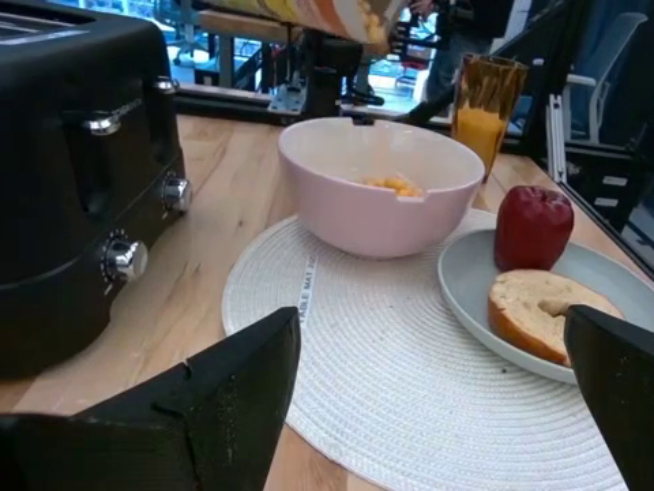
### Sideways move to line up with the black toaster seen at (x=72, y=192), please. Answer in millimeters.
186 mm left

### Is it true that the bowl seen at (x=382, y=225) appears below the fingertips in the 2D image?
no

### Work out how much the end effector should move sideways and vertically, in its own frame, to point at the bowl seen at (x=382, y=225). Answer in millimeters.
20 mm left, 44 mm down

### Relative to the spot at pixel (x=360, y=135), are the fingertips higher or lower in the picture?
lower

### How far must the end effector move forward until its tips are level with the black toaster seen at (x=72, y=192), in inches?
roughly 5.4 in

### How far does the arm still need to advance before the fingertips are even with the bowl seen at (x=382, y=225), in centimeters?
roughly 23.2 cm

